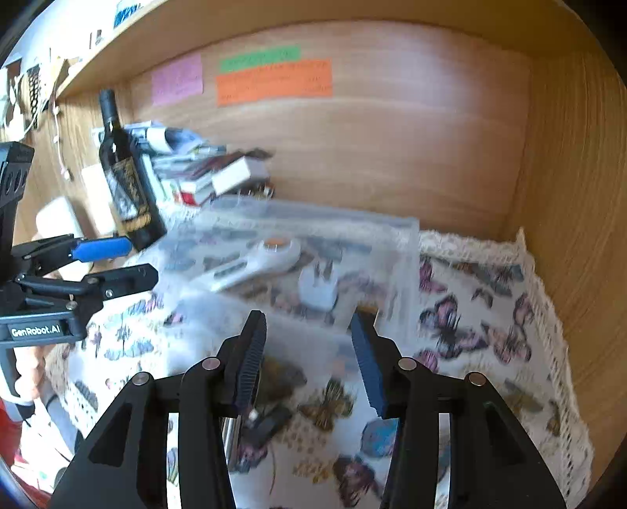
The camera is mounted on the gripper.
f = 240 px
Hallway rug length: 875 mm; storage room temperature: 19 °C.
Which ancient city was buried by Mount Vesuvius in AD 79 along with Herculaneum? Pompeii
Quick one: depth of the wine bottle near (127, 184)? 10.9 inches.
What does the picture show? A robot gripper faces a wooden shelf lined with a butterfly-patterned cloth, holding a clear plastic bin, a dark bottle and a pile of small items, with colored sticky notes on the back panel.
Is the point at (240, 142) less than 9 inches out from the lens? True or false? False.
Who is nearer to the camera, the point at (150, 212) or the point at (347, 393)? The point at (347, 393).
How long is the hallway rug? 875 mm
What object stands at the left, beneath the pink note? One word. Bottle
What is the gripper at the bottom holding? Nothing; its jaws are open
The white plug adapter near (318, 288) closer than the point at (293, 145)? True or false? True.
